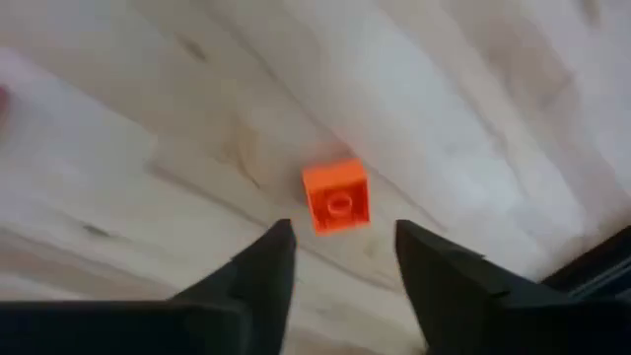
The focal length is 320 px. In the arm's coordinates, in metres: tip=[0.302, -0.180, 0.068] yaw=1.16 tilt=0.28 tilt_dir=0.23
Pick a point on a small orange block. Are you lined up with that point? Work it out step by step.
Small orange block: at (336, 196)
Where the gripper would land: (317, 136)
Gap right in the picture ≈ 0.007 m
Gap up in the picture ≈ -0.026 m
Picture right, in the arm's axes = (cos(yaw), sin(yaw)) = (cos(1.16), sin(1.16)) = (0.399, 0.917)
Picture up, in the arm's axes = (-sin(yaw), cos(yaw)) = (-0.917, 0.399)
Move = gap right * picture right + gap up * picture up = 0.007 * (0.399, 0.917) + (-0.026) * (-0.917, 0.399) = (0.027, -0.004) m
New position = tip + move = (0.302, -0.180) + (0.027, -0.004) = (0.329, -0.184) m
Length of the move = sqrt(0.027^2 + (-0.004)^2) = 0.027 m
Lined up (within 0.02 m)? 0.027 >= 0.02, so no
